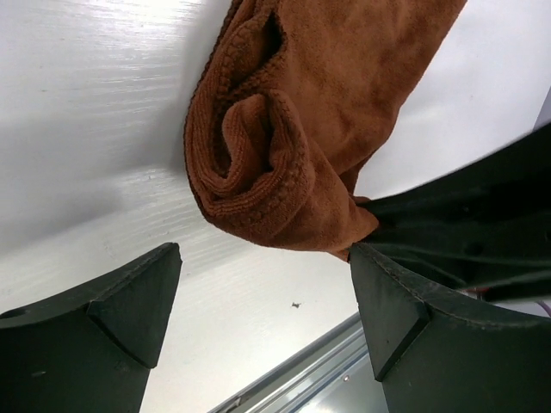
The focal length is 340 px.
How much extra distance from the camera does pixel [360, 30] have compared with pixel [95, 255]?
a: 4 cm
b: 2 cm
a

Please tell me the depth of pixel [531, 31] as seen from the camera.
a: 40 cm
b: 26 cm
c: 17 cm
a

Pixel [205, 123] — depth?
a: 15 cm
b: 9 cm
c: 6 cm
a

